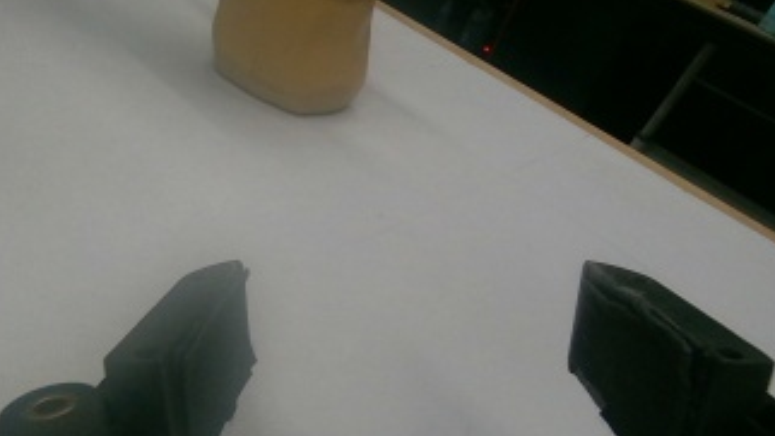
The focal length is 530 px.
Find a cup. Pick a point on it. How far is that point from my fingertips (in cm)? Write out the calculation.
Where the fingertips would meet: at (411, 312), depth ~ 11.2 cm
Cup: at (294, 49), depth ~ 25.0 cm
Ahead = object depth - fingertip depth = 25.0 - 11.2 = 13.8 cm
Right of the fingertips ~ -4.5 cm
Down from the fingertips ~ -11.8 cm
Total distance = sqrt(ahead**2 + right**2 + down**2) = sqrt(13.8**2 + (-4.5)**2 + (-11.8)**2) = 18.7 cm
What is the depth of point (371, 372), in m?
0.162
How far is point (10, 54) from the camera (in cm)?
23.0
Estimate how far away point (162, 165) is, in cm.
20.5
